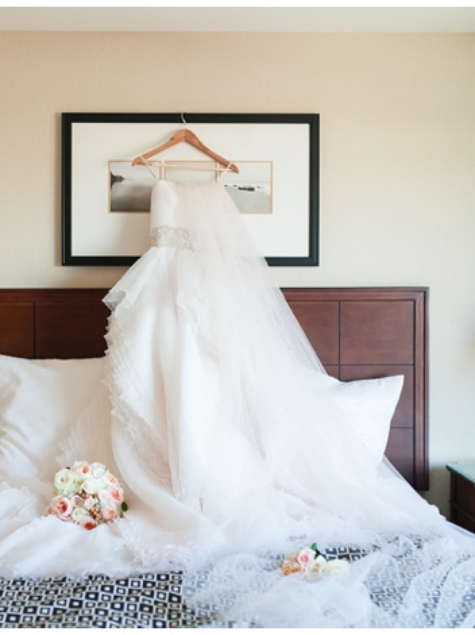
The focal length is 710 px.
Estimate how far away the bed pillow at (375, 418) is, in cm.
281.1
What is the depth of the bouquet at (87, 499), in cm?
229.1
